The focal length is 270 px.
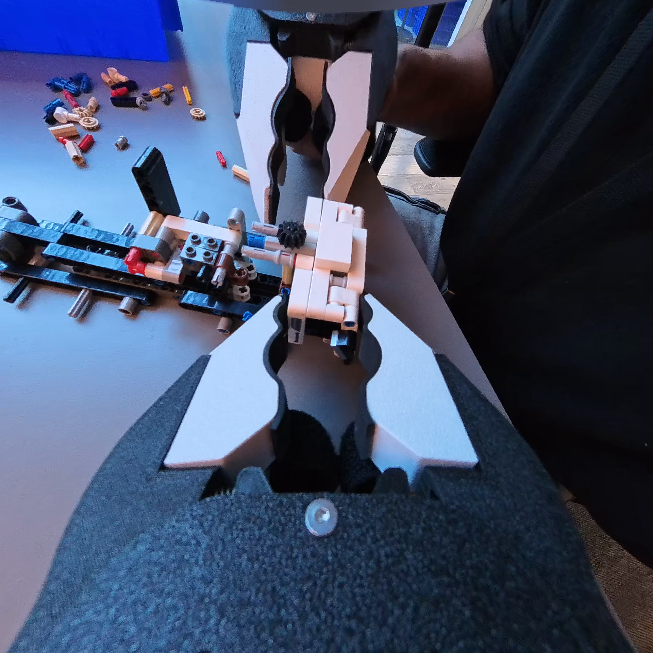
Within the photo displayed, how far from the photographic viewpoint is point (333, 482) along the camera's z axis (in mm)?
142

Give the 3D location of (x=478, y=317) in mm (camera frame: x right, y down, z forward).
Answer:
(140, -8, 253)

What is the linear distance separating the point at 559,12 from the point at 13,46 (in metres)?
0.435

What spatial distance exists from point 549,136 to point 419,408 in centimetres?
22.5

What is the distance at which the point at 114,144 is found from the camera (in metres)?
0.215

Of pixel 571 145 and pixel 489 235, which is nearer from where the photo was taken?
pixel 571 145

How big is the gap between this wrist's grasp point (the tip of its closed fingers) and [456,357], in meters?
0.108

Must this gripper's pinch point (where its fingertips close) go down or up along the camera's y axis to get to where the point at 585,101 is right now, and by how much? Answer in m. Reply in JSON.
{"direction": "up", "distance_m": 0.120}

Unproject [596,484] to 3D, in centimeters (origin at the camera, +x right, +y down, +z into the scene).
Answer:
(18.8, 11.0, 19.0)

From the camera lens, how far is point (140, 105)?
0.789 ft

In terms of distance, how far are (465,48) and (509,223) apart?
0.721 ft

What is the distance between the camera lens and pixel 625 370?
0.165 meters

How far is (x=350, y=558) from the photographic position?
0.147ft

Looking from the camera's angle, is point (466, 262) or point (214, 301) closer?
point (214, 301)

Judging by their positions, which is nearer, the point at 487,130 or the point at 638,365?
the point at 638,365

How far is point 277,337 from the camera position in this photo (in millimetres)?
104

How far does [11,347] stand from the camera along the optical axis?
5.62 inches

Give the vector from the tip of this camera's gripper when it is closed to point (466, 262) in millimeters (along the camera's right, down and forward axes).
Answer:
(135, -47, 110)

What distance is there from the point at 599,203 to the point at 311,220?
175 millimetres

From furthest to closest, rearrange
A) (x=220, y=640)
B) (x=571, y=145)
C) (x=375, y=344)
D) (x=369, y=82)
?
(x=571, y=145) → (x=369, y=82) → (x=375, y=344) → (x=220, y=640)

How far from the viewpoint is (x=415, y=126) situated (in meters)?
0.315

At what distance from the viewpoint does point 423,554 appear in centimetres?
4.5

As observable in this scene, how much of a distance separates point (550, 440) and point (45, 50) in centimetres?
54.3

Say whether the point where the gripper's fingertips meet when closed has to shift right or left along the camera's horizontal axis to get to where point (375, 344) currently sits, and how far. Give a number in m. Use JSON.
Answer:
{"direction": "right", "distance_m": 0.018}

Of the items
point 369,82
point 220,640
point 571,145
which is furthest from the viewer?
point 571,145

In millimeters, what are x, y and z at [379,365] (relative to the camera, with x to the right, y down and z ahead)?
(18, 14, 96)

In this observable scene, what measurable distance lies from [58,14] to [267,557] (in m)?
0.417
